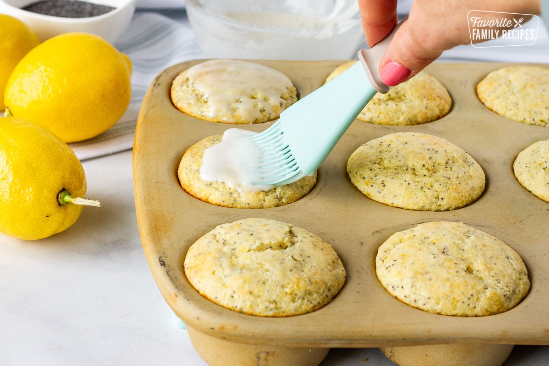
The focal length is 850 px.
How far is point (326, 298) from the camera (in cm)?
38.0
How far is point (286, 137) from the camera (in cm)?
43.8
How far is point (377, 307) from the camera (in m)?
0.38
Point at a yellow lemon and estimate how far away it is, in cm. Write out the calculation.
Pixel: (71, 85)
Edges: (6, 93), (130, 79)
Size in pixels = sqrt((130 - 6)**2 + (93 - 79)**2) = 125 px
True size ~ 7.5 cm
Distance from the camera = focal length * true size / size in pixels = 850 * 7.5 / 125 = 51.0 cm
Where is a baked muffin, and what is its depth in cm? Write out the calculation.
Pixel: (264, 268)
Edges: (184, 259), (345, 277)
Size in pixels = sqrt((345 - 184)**2 + (277 - 259)**2) = 162 px
True size ~ 7.4 cm
Distance from the camera = focal length * true size / size in pixels = 850 * 7.4 / 162 = 38.8 cm
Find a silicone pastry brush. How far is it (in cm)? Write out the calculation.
Pixel: (317, 121)
Edges: (253, 183), (404, 19)
Size in pixels = sqrt((404 - 253)**2 + (183 - 19)**2) = 223 px
True size ~ 11.3 cm
Distance from the camera = focal length * true size / size in pixels = 850 * 11.3 / 223 = 43.1 cm
